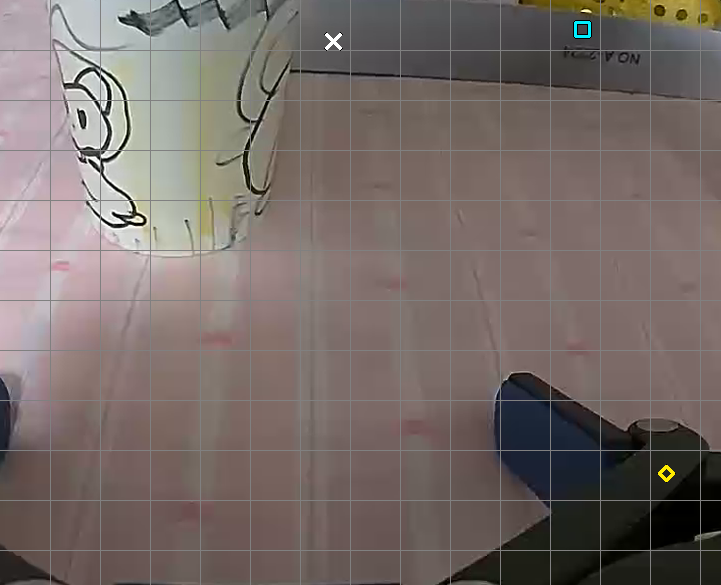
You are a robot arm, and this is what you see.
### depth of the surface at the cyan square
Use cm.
28.9 cm

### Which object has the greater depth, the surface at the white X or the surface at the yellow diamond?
the surface at the white X

